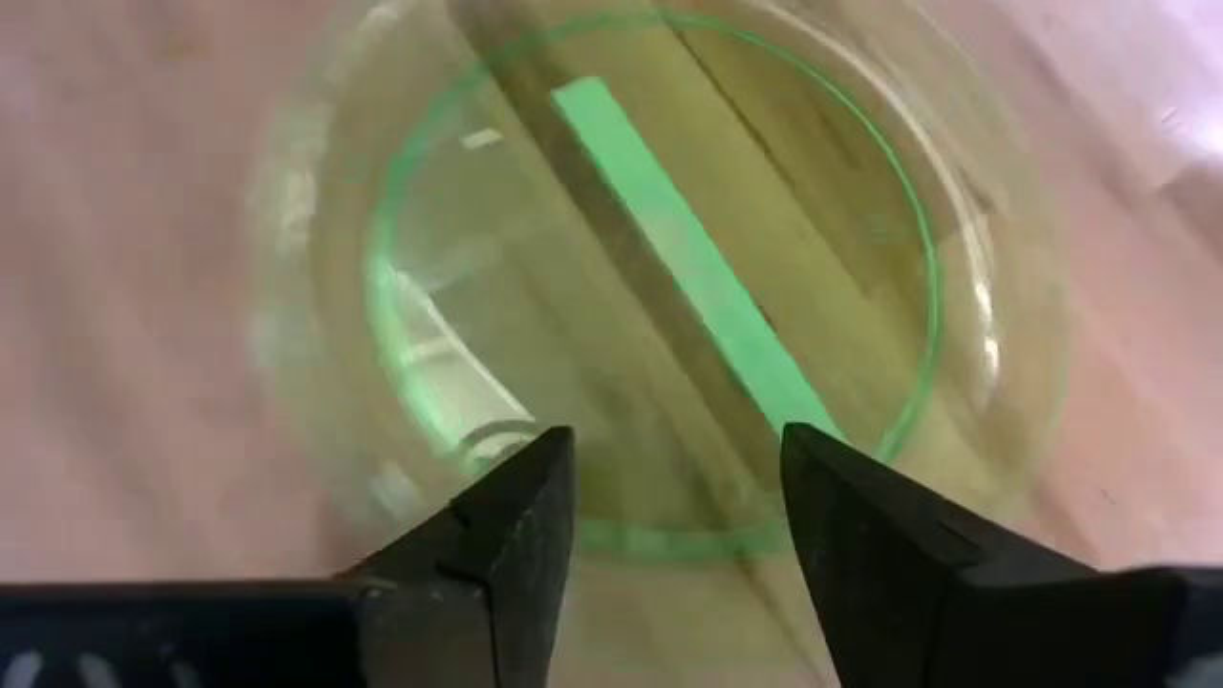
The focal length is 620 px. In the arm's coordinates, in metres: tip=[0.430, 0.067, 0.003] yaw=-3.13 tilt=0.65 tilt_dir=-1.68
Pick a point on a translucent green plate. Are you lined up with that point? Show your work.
Translucent green plate: pixel (650, 287)
Going straight down, the gripper lands at: (675, 456)
Error right in the image ≈ -0.005 m
Error up in the image ≈ 0.034 m
Image right, in the arm's axes = (cos(yaw), sin(yaw)) = (cos(-3.13), sin(-3.13)) = (-1.000, -0.012)
Image up, in the arm's axes = (-sin(yaw), cos(yaw)) = (0.012, -1.000)
Move = error right × image right + error up × image up = -0.005 × (-1.000, -0.012) + 0.034 × (0.012, -1.000) = (0.005, -0.034) m
Goal = tip + move = (0.430, 0.067) + (0.005, -0.034) = (0.435, 0.033) m
Length of the move = √(0.005² + (-0.034)²) = 0.034 m
Lined up (within 0.02 m)? 0.034 ≥ 0.02, so no
